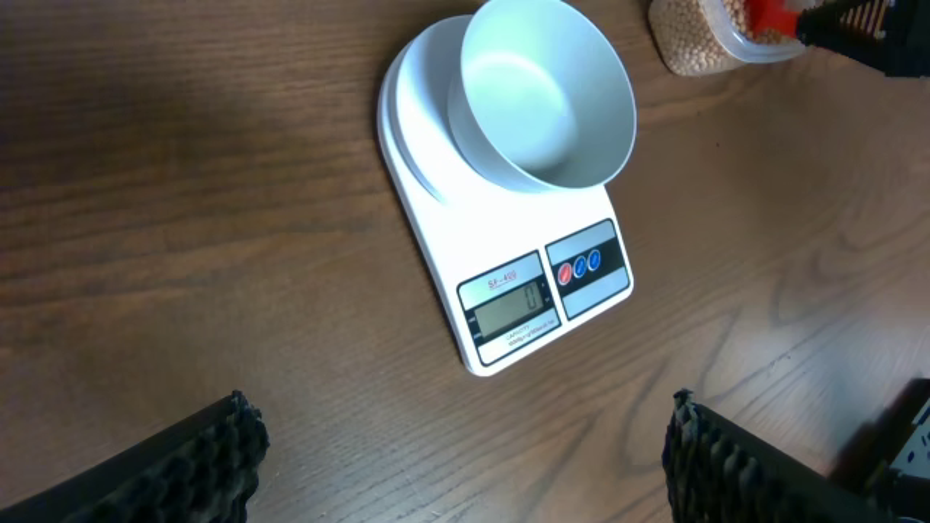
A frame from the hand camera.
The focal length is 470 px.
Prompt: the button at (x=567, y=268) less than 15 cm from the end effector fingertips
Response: Nope

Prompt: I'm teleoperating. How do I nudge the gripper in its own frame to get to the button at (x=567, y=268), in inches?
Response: Right by 2.7 in, down by 3.0 in, forward by 8.8 in

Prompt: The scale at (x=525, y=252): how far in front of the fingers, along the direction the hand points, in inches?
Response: 8.4 in

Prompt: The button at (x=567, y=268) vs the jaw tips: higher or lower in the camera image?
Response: Higher

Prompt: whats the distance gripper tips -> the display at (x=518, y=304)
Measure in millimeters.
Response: 216 mm

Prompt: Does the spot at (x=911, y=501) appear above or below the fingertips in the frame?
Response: Below

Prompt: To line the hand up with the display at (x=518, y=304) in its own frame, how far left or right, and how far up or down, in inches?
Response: Right by 1.3 in, down by 3.5 in

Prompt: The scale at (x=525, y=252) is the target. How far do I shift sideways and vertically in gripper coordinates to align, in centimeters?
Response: Right by 3.8 cm, down by 6.0 cm

